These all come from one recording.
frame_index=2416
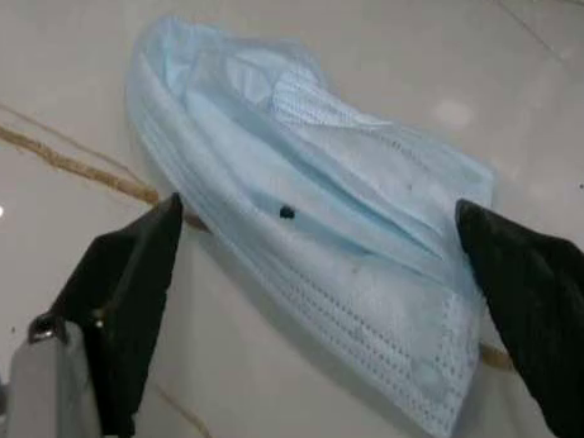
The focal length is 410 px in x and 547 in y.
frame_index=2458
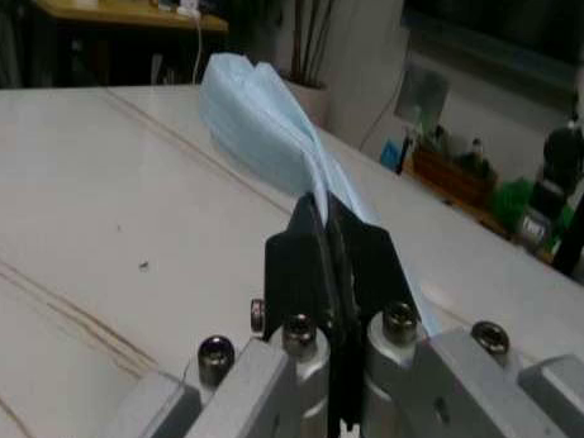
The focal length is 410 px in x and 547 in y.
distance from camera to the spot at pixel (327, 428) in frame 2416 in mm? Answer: It's 99mm away.
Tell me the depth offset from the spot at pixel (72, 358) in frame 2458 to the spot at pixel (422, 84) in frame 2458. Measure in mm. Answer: The gap is 1478mm.
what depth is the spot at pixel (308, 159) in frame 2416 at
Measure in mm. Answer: Looks like 149mm.
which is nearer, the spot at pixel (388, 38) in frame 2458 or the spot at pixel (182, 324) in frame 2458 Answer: Should be the spot at pixel (182, 324) in frame 2458.
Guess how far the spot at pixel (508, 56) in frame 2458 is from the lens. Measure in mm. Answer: I'd estimate 1925mm.
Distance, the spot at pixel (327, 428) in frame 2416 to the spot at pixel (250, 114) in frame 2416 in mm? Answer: 94mm
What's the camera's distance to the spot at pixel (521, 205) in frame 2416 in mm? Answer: Approximately 152mm.
